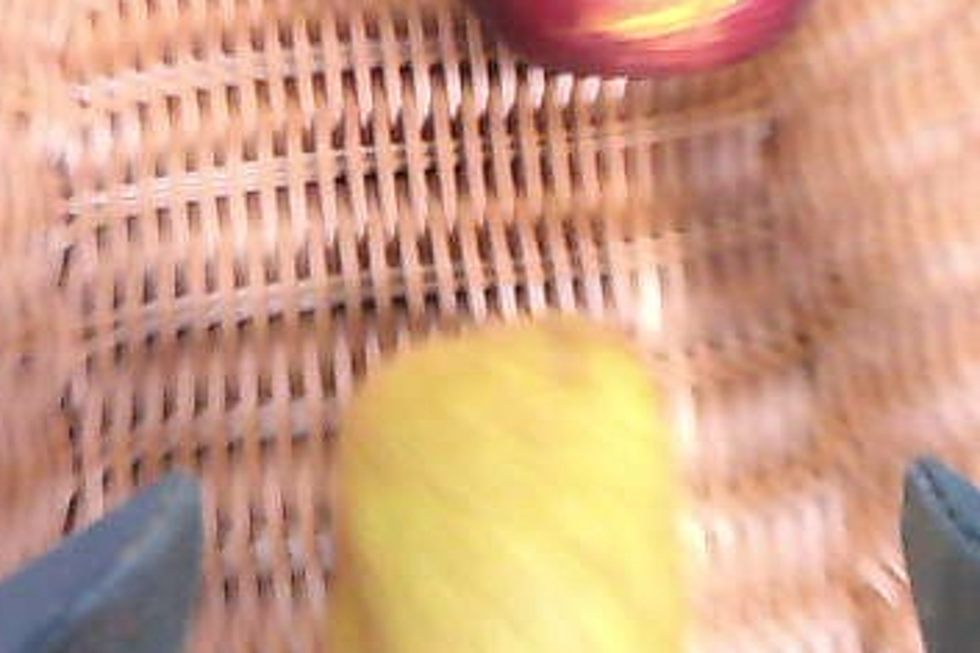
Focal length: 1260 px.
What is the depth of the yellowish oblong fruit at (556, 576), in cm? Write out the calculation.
Physical size ≈ 5.0 cm
Edges: (334, 576), (692, 576)
Apparent size = 692 - 334 = 358 px
Depth = focal length · physical size / apparent size = 1260 · 5.0 / 358 = 17.6 cm
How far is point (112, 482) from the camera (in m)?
0.211
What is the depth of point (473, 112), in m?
0.235
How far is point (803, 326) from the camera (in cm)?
23.1
